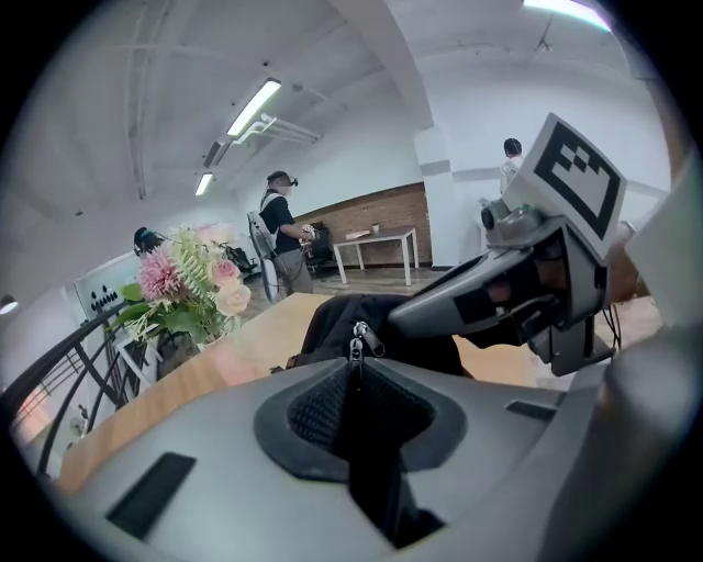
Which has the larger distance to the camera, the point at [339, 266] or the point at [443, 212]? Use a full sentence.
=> For the point at [339, 266] versus the point at [443, 212], the deeper object is the point at [339, 266].
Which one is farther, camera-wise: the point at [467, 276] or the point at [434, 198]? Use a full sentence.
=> Measured from the camera, the farther of the point at [467, 276] and the point at [434, 198] is the point at [434, 198].
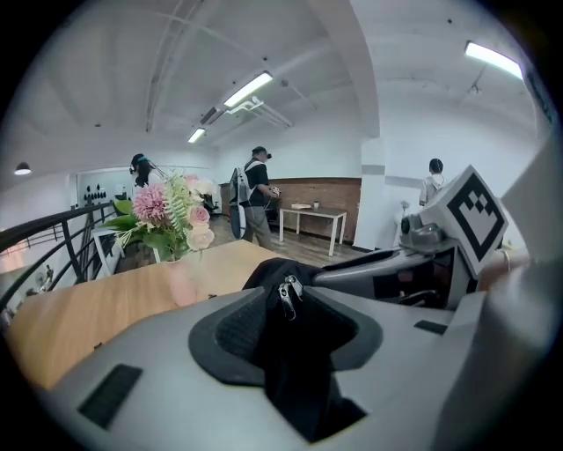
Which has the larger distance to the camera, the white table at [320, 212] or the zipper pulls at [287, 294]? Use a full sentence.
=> For the white table at [320, 212] versus the zipper pulls at [287, 294], the deeper object is the white table.
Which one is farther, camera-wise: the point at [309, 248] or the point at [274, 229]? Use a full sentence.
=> Measured from the camera, the farther of the point at [309, 248] and the point at [274, 229] is the point at [274, 229].
